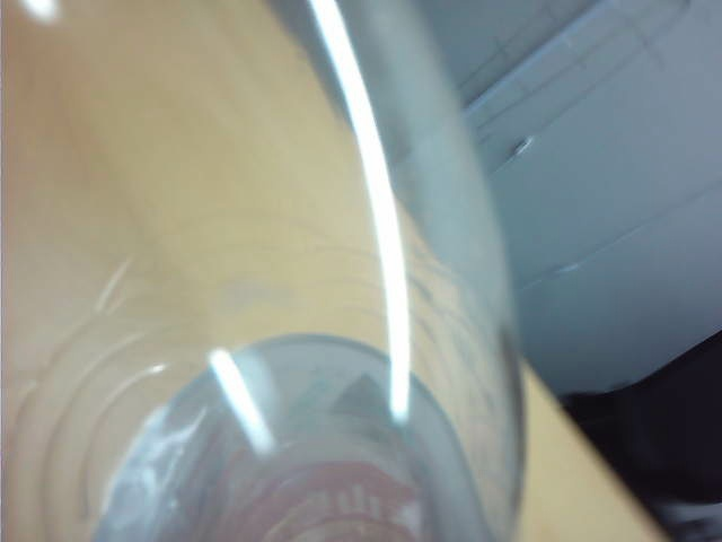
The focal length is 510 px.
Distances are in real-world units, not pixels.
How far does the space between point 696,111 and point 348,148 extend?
4.253ft

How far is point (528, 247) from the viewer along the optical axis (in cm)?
170.4

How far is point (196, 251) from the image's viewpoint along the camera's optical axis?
13.75 inches

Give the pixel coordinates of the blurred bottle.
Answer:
(339, 340)

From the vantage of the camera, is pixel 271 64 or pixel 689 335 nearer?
pixel 271 64

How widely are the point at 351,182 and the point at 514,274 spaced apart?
4.303ft

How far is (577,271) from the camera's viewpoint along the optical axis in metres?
1.657

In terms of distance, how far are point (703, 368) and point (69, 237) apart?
1.366 m

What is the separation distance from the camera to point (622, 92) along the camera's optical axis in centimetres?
149.0

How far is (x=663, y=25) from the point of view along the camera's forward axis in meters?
1.409

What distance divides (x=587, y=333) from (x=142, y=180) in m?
1.626

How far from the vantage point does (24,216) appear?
0.278 metres

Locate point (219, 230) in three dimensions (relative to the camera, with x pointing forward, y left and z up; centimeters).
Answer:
(37.4, 10.8, 2.8)

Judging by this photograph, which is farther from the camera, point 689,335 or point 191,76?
point 689,335

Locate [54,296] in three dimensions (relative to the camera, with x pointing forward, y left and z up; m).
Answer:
(0.268, 0.163, -0.014)

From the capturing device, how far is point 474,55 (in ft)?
5.333

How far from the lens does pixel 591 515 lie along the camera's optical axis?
1.733ft

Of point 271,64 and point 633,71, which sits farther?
point 633,71
